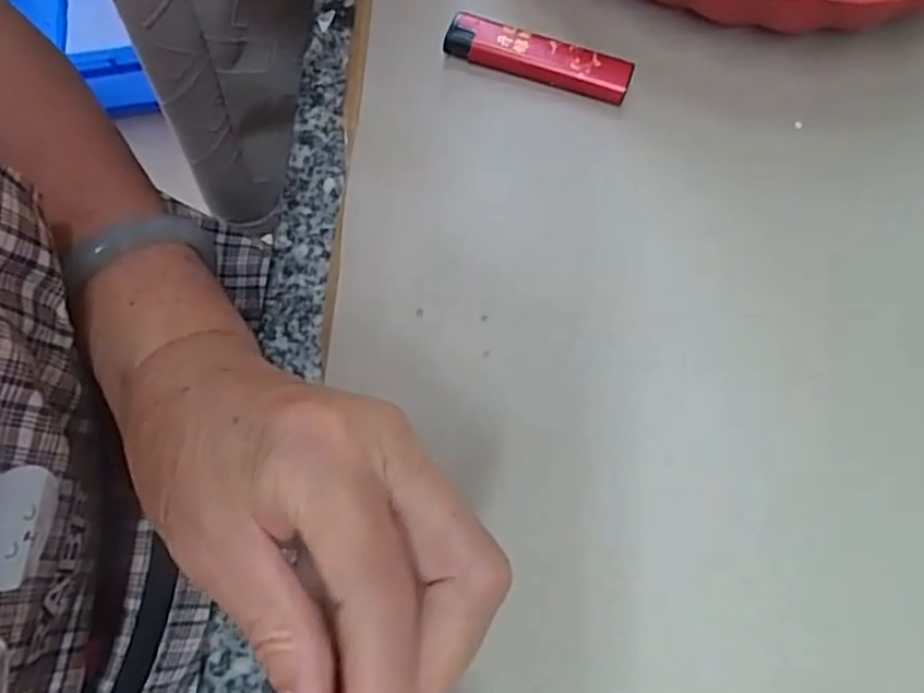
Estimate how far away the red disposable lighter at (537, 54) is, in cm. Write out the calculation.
Opposite edges: (446, 32), (629, 85)
True size ≈ 7.8 cm
Size in pixels = √((629 - 446)² + (85 - 32)²) = 191 px
Focal length ≈ 720 px
Distance from the camera = focal length × true size / size in pixels = 720 × 7.8 / 191 = 29.4 cm
